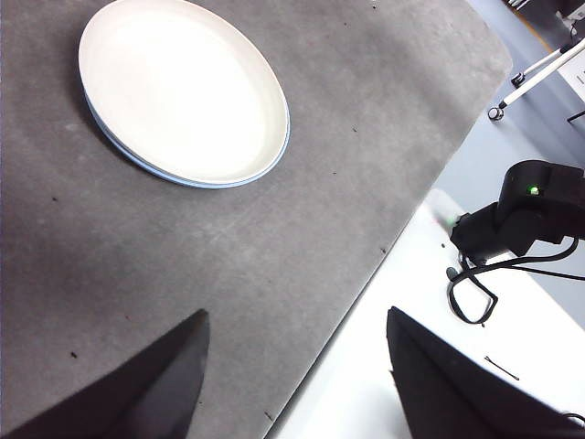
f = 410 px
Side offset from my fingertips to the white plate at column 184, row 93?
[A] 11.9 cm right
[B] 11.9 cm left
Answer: [B]
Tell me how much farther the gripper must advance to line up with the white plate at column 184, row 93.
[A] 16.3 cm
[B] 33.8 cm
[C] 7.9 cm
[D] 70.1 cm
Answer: [B]
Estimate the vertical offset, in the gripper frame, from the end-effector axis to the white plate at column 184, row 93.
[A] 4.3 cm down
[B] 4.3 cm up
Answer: [B]
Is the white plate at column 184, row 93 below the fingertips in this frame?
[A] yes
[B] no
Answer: [B]
